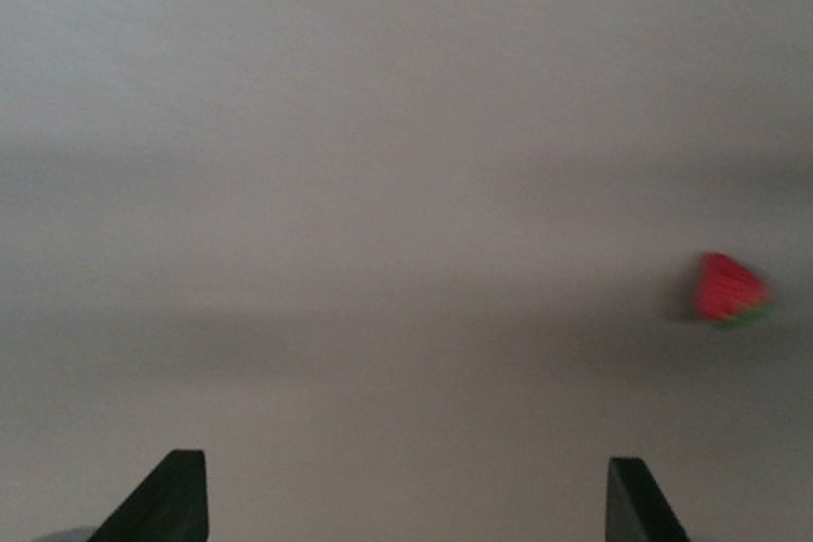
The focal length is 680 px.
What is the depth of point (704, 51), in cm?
31.4
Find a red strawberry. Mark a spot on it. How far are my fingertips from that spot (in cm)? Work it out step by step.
Where the fingertips would meet: at (407, 494), depth: about 16.4 cm
Red strawberry: at (732, 298), depth: about 33.4 cm
Forward = object depth - fingertip depth = 33.4 - 16.4 = 17.0 cm
Right of the fingertips: about 14.9 cm
Down from the fingertips: about -3.2 cm
Distance = sqrt(forward^2 + right^2 + down^2) = sqrt(17.0^2 + 14.9^2 + (-3.2)^2) = 22.8 cm
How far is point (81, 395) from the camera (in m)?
0.334
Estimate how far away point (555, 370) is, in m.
0.343
